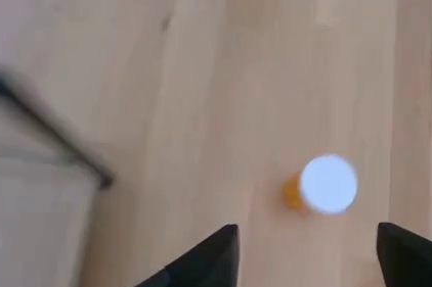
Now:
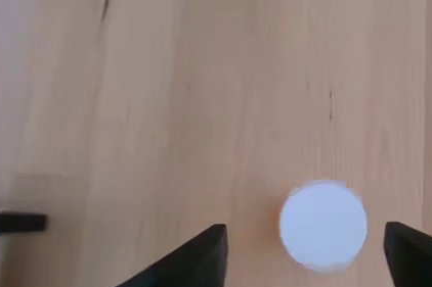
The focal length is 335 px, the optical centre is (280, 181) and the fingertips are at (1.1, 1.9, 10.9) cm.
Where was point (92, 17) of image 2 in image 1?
[156, 29]
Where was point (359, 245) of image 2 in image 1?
[350, 201]
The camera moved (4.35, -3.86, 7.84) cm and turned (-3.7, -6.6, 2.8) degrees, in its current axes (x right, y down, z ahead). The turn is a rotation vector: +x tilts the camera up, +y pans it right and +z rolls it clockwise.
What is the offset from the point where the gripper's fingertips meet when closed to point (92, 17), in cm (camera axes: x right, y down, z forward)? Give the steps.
Match in image 1: (156, 29)
Lens distortion: small
Corrected for the turn = (156, 29) rotated by (3.7, 6.6, -2.8) degrees = (188, 14)
Parallax in x = 188 − 92 = 96 px
Pixels from centre = 188 − 280 = -92 px
Depth = (focal length × move right − pixels from centre × move ahead) / parallax = (335 × 4.35 − (-92) × 7.84) / 96 = (1457.25 − (-721.28)) / 96 = 2178.53 / 96 = 22.7 cm
Right of the camera ≈ -12.9 cm
Down from the camera ≈ -11.3 cm
From the fingertips = (right, down, depth) − fingertips = (-12.9, -11.3, 22.7) − (1.1, 1.9, 10.9) = (-14.0, -13.2, 11.8) cm
Would closing now pinch that exact spot? no
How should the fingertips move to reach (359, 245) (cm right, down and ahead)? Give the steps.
Match in image 1: (350, 201)
Lens distortion: small
Corrected for the turn = (350, 201) rotated by (3.7, 6.6, -2.8) degrees = (392, 175)
Parallax in y = 175 − 245 = -70 px
Pixels from centre = 175 − 181 = -6 px
Depth = (focal length × move down − pixels from centre × move ahead) / parallax = (335 × (-3.86) − (-6) × 7.84) / (-70) = (-1293.1 − (-47.04)) / (-70) = -1246.06 / (-70) = 17.8 cm
Right of the camera = (x − centre x) × depth / focal length = (359 − 280) × 17.8 / 335 = 4.2 cm
Down from the camera = (y − centre y) × depth / focal length = (245 − 181) × 17.8 / 335 = 3.4 cm
From the fingertips = (right, down, depth) − fingertips = (4.2, 3.4, 17.8) − (1.1, 1.9, 10.9) = (3.1, 1.5, 6.9) cm
Would closing now pinch that exact spot? no
